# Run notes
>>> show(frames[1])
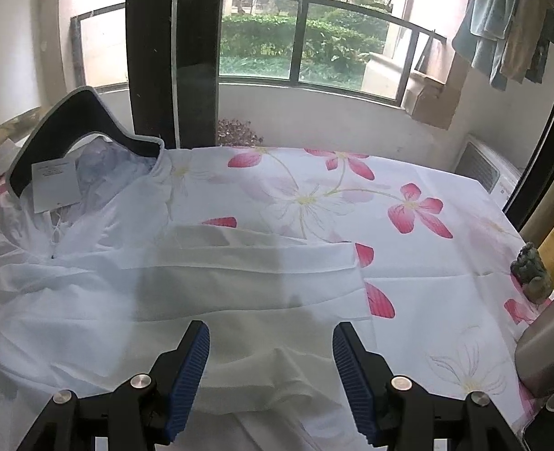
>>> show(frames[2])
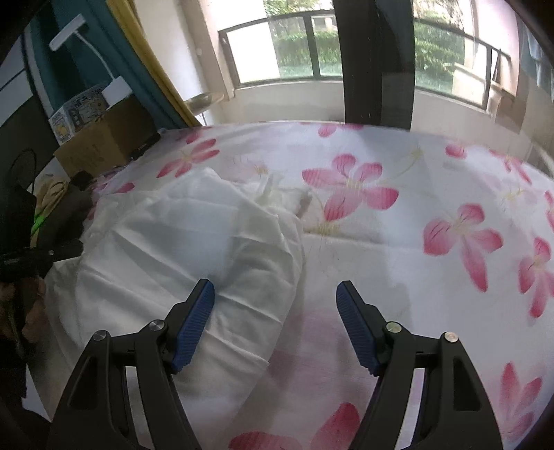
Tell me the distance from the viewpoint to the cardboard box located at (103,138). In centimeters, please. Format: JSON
{"result_cm": 30.1}
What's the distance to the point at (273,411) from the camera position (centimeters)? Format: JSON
{"result_cm": 8.6}
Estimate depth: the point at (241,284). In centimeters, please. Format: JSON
{"result_cm": 12.0}
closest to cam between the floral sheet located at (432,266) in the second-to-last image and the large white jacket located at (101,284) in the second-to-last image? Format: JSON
{"result": "large white jacket"}
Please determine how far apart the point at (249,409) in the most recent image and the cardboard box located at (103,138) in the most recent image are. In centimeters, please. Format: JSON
{"result_cm": 49.0}
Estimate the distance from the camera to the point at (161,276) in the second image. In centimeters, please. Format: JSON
{"result_cm": 13.4}
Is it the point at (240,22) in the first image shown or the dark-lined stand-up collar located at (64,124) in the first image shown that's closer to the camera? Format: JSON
{"result": "dark-lined stand-up collar located at (64,124) in the first image shown"}
